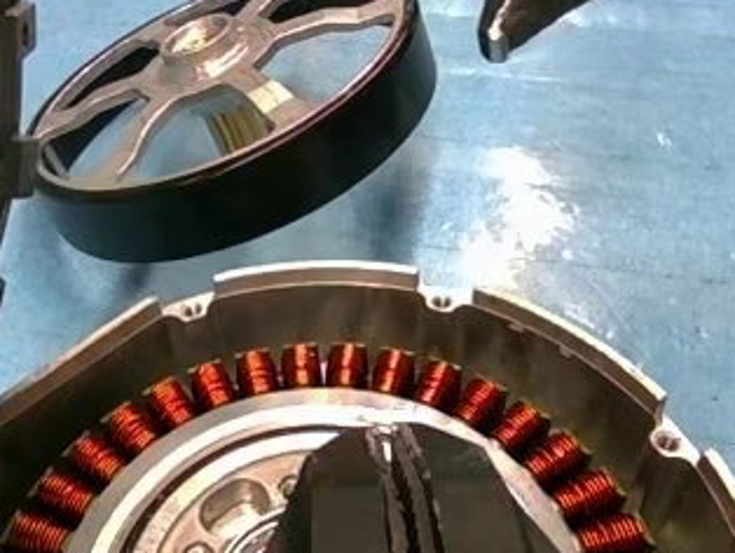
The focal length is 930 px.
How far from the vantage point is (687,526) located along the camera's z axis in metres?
0.106

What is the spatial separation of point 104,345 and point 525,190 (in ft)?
0.324

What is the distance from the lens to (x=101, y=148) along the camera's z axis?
0.603ft

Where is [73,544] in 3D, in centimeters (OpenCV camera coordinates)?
(-3.4, 3.1, 10.4)

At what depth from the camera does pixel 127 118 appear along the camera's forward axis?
0.192m

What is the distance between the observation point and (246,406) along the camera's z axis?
117 mm

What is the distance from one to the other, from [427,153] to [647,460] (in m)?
0.103

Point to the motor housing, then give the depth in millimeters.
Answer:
(581, 444), 116 millimeters

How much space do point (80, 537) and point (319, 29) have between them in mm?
111

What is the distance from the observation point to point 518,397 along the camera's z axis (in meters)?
0.121

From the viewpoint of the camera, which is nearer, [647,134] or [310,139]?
[310,139]

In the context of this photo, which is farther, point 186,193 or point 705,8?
point 705,8

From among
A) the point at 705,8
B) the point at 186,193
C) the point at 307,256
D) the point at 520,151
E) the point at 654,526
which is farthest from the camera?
the point at 705,8

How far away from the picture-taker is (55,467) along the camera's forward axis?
0.373ft

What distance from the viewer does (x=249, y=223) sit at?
160mm

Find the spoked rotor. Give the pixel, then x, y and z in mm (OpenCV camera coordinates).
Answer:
(232, 104), at (-25, -31, 171)

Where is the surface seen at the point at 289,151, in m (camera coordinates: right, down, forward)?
(-0.013, -0.021, 0.156)

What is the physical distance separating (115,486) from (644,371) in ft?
0.294

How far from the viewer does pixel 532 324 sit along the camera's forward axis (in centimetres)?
11.9
